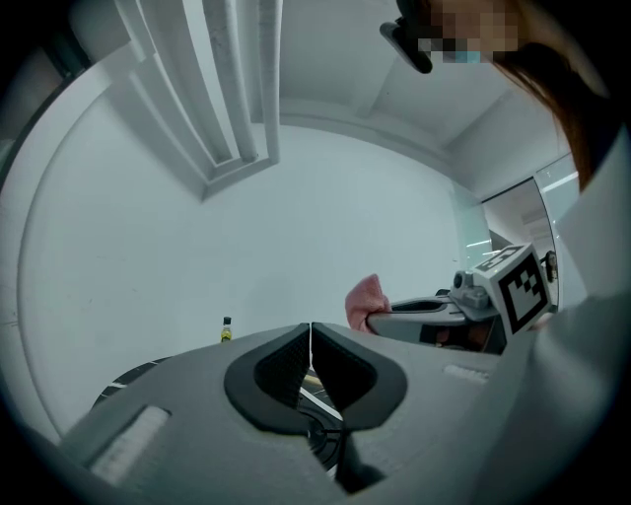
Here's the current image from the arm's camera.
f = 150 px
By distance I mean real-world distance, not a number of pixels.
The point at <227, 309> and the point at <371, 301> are 100 cm apart.
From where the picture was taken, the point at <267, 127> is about 78 cm away.
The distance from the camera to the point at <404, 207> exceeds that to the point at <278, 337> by 112 cm.
